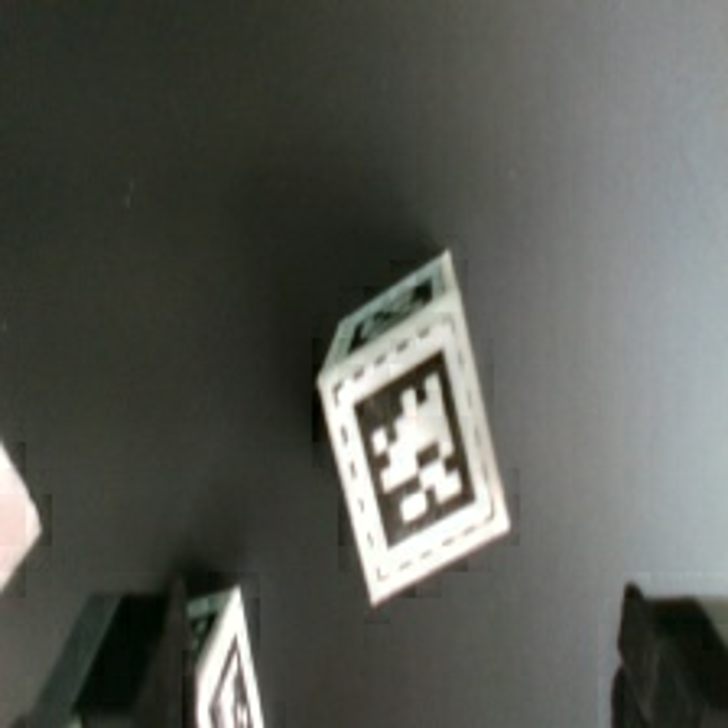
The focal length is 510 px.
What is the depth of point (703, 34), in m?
0.117
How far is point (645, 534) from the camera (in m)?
0.134
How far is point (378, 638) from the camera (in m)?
0.146
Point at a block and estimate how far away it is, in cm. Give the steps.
Location: (398, 381)
Edges: (332, 447), (484, 412)
Apparent size = √((484 − 332)² + (447 − 412)²) = 156 px
Physical size ≈ 3.1 cm
Distance = focal length × physical size ÷ apparent size = 510 × 3.1 ÷ 156 = 10.1 cm
